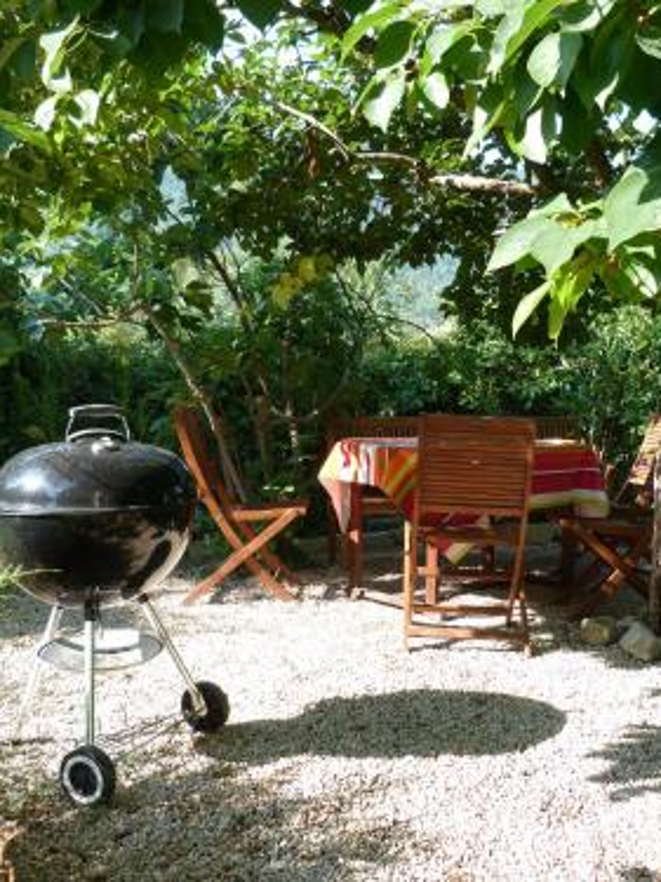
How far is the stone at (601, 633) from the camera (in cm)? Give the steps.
Edge pixels: (579, 631), (618, 631)
Real size ≈ 19.3 cm
Size in the image = 618 - 579 = 39 px
Focal length ≈ 1010 px
Depth = focal length * real size / size in the image = 1010 * 19.3 / 39 = 499.8 cm
